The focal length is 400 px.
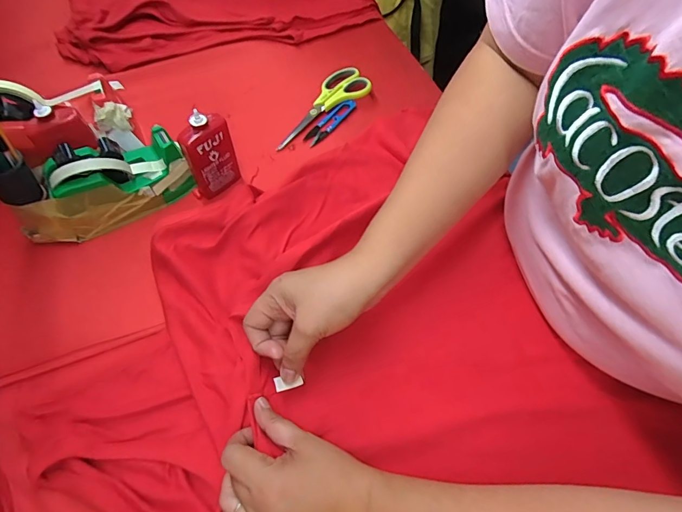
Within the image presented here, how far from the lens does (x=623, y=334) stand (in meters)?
0.27

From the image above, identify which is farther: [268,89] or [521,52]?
[268,89]

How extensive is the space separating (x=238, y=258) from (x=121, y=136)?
0.23 meters

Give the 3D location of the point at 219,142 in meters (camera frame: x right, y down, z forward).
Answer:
(-0.139, -0.129, 0.456)

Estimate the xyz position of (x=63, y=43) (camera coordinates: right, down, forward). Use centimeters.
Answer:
(-43.1, -33.1, 62.1)

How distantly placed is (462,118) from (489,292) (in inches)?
7.89

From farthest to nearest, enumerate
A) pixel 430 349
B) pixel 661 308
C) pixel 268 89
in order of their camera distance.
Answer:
1. pixel 268 89
2. pixel 430 349
3. pixel 661 308

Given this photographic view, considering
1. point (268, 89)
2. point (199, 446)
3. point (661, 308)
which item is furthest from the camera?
point (268, 89)

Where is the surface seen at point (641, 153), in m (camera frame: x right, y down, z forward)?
(0.151, -0.051, 0.200)

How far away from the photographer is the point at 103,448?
370mm

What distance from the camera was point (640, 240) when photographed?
22.6 centimetres

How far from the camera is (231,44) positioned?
0.66 meters

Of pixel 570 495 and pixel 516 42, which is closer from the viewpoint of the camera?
pixel 570 495

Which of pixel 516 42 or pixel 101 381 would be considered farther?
pixel 101 381

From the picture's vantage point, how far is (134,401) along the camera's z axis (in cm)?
39.2

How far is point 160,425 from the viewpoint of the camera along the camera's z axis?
1.252ft

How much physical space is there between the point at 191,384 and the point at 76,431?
0.11 meters

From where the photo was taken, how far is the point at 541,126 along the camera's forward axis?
26.2cm

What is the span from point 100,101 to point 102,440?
1.214 ft

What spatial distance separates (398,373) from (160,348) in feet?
0.81

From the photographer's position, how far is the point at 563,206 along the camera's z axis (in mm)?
269

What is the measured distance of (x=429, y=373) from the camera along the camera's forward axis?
39.7cm

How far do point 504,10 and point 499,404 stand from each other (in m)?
0.34
